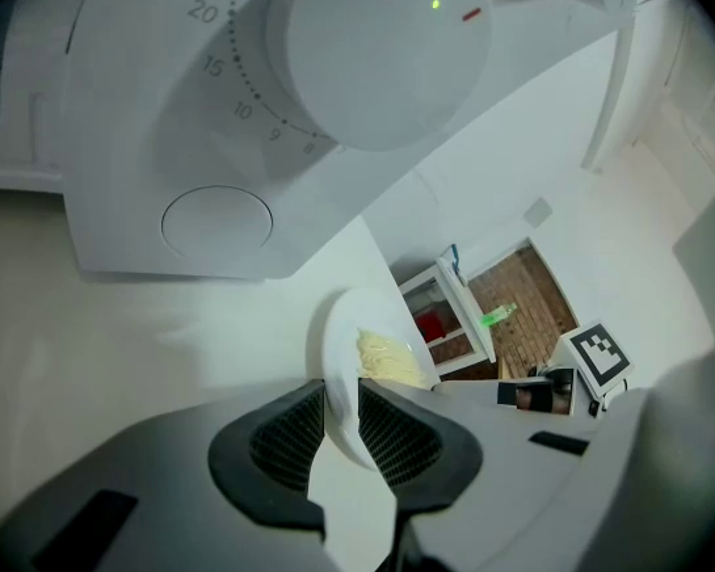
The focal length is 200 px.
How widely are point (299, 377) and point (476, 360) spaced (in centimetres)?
110.1

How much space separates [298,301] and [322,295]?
26 mm

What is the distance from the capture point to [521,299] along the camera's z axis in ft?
4.869

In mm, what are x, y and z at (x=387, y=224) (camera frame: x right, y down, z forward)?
(132, -264, 832)

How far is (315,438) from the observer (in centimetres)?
8.9

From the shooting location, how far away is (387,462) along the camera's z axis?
0.256 ft

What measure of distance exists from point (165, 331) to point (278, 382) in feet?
0.197

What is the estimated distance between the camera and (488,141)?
22.28 inches

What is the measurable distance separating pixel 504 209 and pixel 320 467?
156.8 cm

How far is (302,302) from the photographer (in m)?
0.136

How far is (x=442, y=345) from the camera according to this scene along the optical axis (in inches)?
66.56

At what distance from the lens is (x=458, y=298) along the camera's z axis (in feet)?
3.217

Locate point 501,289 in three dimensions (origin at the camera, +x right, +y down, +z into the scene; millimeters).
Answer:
(1310, 32, 1595)

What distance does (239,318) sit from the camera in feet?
0.308

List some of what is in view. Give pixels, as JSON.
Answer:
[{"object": "microwave dial", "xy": [371, 33]}]

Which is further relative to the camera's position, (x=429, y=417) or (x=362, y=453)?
(x=362, y=453)

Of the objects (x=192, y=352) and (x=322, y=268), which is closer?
(x=192, y=352)

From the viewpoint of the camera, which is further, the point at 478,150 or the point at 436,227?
the point at 436,227
